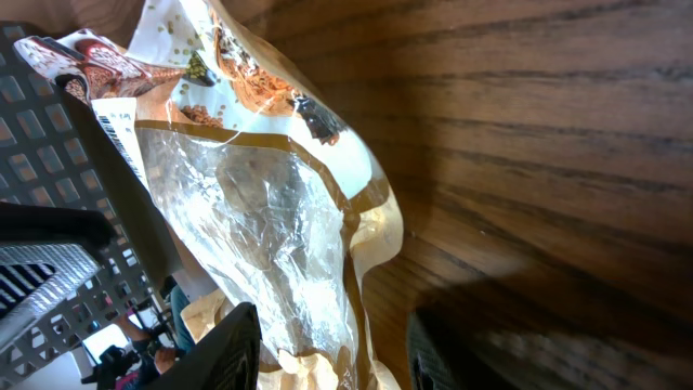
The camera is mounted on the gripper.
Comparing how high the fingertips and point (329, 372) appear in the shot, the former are higher.
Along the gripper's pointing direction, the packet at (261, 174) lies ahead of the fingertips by 1.0 cm.
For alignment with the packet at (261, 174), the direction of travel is left.
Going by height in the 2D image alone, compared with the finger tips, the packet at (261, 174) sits higher.
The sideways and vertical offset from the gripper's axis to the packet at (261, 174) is 2.0 cm left and 3.9 cm up.
